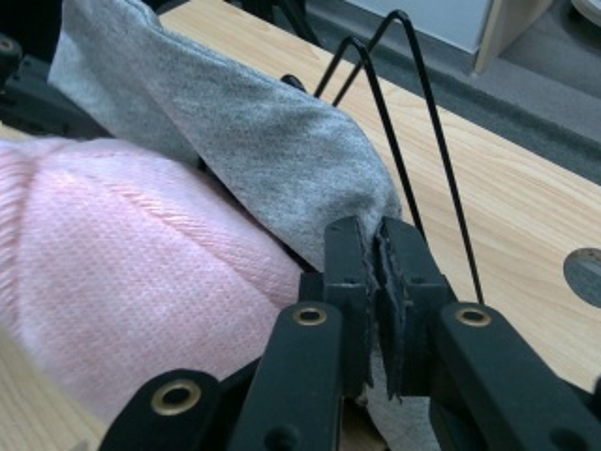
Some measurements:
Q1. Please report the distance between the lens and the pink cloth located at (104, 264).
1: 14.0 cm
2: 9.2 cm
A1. 2

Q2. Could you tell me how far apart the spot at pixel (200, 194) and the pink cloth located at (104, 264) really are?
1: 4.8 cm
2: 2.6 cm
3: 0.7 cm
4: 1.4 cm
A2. 2

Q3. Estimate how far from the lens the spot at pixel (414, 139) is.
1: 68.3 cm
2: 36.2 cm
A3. 2

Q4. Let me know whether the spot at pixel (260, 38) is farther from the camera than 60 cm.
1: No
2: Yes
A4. 1

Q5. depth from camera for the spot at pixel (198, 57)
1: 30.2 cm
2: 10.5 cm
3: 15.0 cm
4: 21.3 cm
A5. 2

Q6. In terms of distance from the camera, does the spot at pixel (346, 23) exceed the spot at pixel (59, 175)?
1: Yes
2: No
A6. 1

